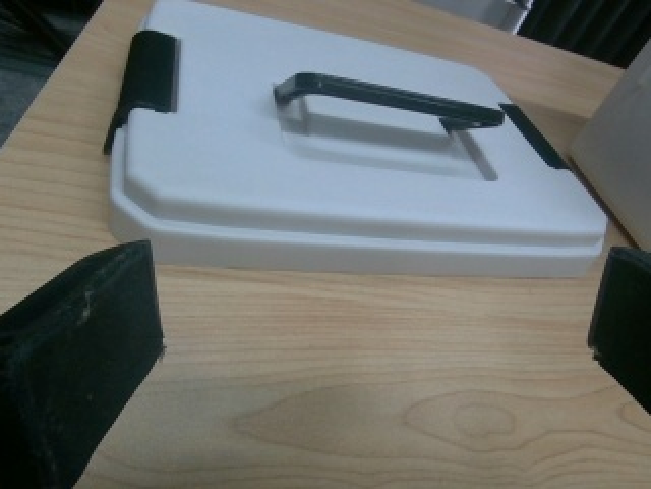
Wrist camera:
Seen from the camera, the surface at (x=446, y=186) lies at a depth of 202 millimetres.
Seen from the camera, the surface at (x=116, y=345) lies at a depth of 74 millimetres.
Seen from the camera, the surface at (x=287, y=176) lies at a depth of 175 millimetres.
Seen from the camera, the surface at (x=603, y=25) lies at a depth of 1447 millimetres.
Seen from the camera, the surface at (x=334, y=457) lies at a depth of 133 millimetres.
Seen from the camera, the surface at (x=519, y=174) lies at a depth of 230 millimetres.
